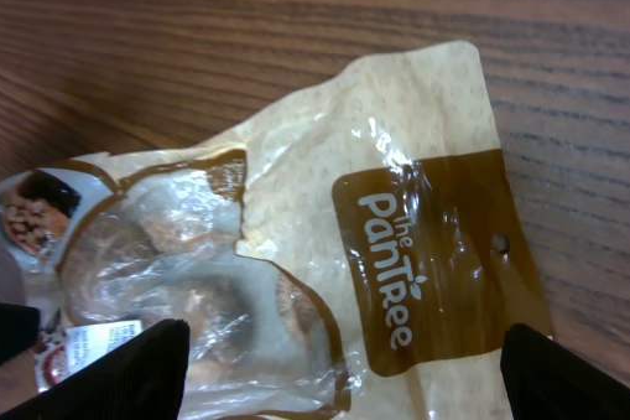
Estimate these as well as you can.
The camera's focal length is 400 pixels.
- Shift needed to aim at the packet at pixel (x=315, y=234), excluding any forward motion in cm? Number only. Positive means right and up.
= -1.2, +0.1
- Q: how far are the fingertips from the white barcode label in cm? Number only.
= 14.2
